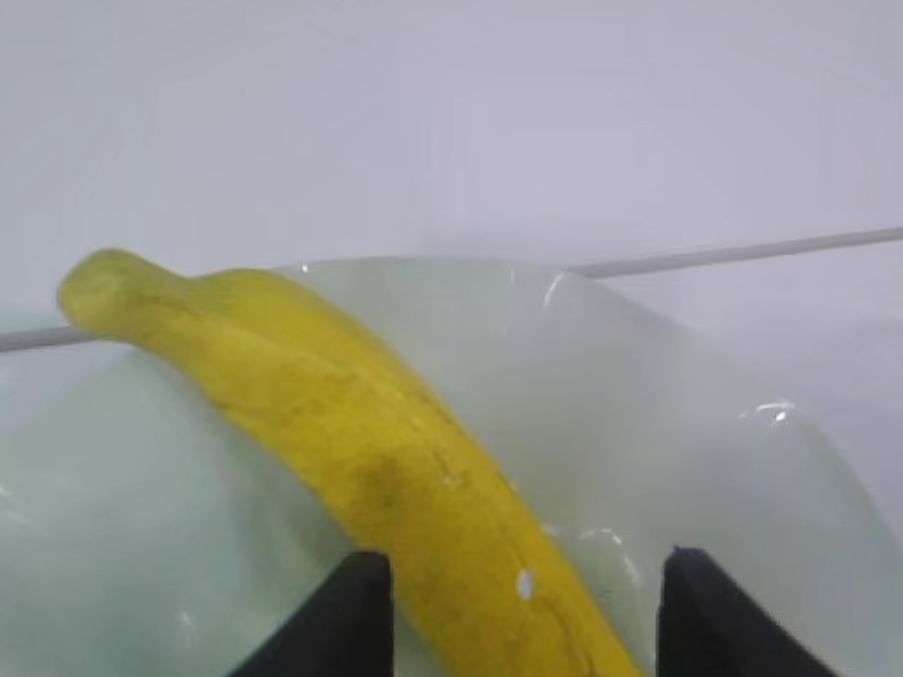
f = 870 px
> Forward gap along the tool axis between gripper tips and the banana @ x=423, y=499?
0.073 meters more.
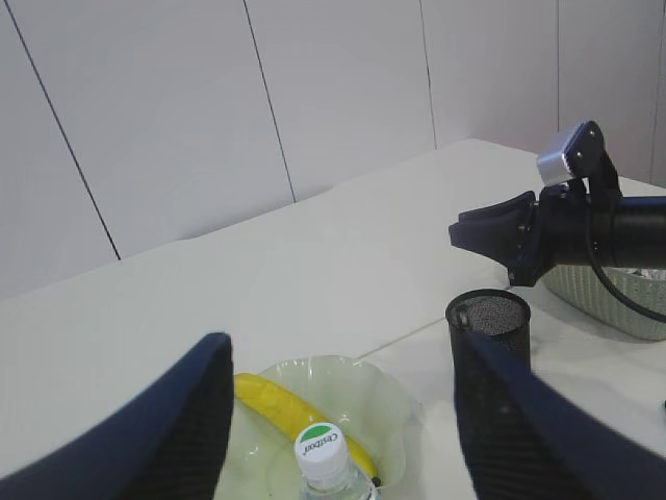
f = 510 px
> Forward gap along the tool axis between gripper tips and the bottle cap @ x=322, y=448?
0.145 meters more.
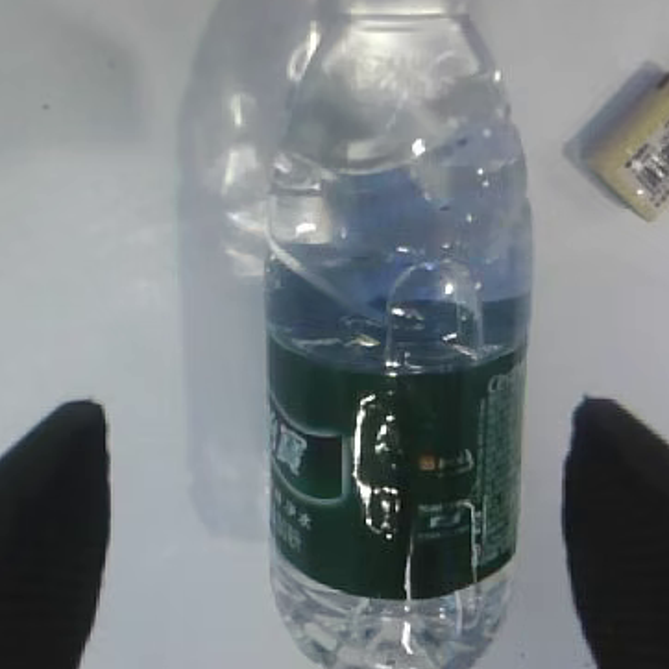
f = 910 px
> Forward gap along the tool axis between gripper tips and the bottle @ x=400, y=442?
0.058 meters more.
